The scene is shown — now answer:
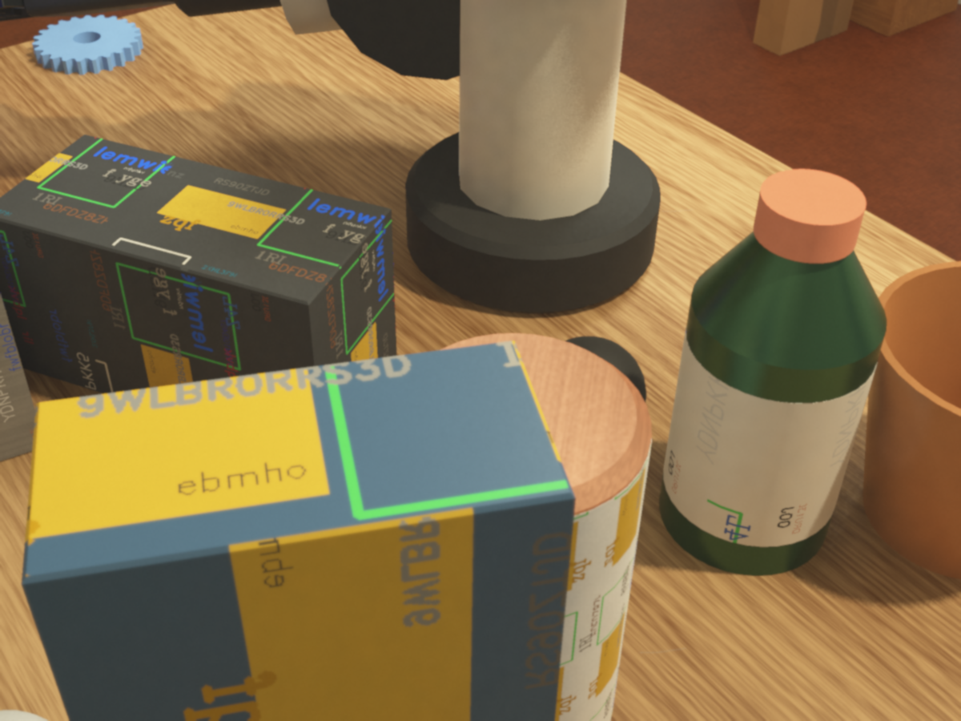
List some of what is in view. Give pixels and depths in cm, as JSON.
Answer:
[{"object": "bottle", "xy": [773, 381], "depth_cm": 35.8}]

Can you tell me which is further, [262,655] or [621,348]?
[621,348]

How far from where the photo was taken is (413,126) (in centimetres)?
64.5

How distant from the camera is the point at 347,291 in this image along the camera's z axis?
0.430m

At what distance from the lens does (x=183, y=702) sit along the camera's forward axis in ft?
0.705

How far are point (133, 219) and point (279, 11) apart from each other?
0.354m

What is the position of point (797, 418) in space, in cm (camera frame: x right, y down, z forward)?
(9.5, 1.7, 36.6)

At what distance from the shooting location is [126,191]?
0.453 meters

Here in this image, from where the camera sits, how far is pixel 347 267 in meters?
0.425

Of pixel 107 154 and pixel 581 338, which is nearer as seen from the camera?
pixel 581 338

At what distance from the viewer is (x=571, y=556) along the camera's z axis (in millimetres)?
283

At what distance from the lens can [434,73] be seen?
511 mm

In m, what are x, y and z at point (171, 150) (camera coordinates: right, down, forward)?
(-0.158, -0.108, 0.623)

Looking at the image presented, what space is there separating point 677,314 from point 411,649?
0.327 m

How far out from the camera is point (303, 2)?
1.669 ft

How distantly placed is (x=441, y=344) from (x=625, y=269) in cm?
8.7

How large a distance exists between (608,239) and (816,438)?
0.529 ft

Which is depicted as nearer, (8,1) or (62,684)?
(62,684)
